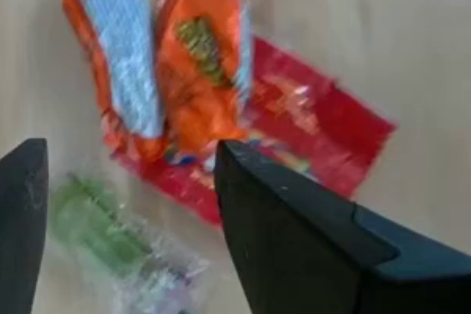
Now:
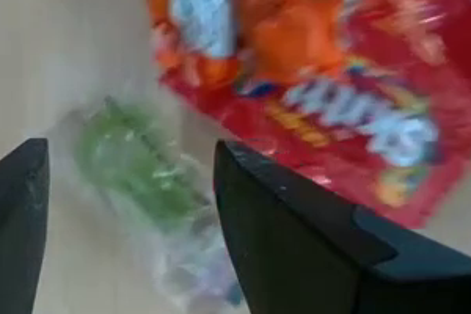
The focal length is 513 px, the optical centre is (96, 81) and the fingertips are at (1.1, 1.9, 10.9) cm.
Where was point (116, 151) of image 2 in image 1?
[79, 214]
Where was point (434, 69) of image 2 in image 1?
[312, 137]
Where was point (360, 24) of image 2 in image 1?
[254, 106]
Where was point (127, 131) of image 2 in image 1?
[86, 198]
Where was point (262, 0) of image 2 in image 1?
[180, 93]
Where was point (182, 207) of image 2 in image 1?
[130, 256]
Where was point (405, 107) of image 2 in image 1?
[294, 167]
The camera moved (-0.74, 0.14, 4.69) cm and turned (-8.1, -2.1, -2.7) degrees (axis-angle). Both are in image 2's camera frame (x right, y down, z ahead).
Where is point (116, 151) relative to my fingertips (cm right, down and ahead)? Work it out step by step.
Match in image 1: (79, 214)
Lens distortion: small, but there's too little parallax to triangulate reliably
Estimated depth: about 15.3 cm
Right of the camera = (x - centre x) * depth / focal length = (116 - 96) * 15.3 / 513 = 0.6 cm
Down from the camera = (y - centre y) * depth / focal length = (151 - 81) * 15.3 / 513 = 2.1 cm
Offset = (right, down, depth) - fingertips = (0.6, 2.1, 15.3) - (1.1, 1.9, 10.9) = (-0.5, 0.2, 4.4) cm
If I closed now, would that point be between the fingertips? no
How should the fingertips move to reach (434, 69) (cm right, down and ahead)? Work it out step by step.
Match in image 1: (312, 137)
Lens distortion: small
Without the rotation = (312, 137) rotated by (8.1, 2.1, 2.7) degrees = (332, 75)
Shift in x = 332 - 434 = -102 px
Pixels from centre = 332 - 96 = 236 px
Depth = (focal length * move right - pixels from centre * move ahead) / shift = (513 * (-0.74) - 236 * 4.69) / (-102) = (-379.62 - 1106.84) / (-102) = -1486.46 / (-102) = 14.6 cm
Right of the camera = (x - centre x) * depth / focal length = (434 - 96) * 14.6 / 513 = 9.6 cm
Down from the camera = (y - centre y) * depth / focal length = (69 - 81) * 14.6 / 513 = -0.3 cm
Offset = (right, down, depth) - fingertips = (9.6, -0.3, 14.6) - (1.1, 1.9, 10.9) = (8.5, -2.2, 3.7) cm
If I closed now, would that point be between the fingertips? no
